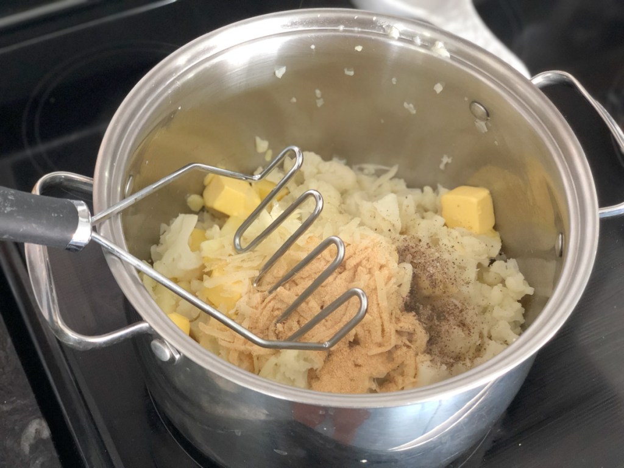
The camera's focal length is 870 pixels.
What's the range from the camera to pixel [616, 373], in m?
Close to 0.498 m.
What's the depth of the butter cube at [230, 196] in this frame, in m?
Estimated at 0.525 m.
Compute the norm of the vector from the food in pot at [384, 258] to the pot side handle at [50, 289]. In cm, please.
About 19.1 cm.
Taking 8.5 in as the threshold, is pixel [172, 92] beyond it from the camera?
yes
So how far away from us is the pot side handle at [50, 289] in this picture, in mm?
About 386 mm from the camera.
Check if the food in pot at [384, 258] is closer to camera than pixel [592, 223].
no
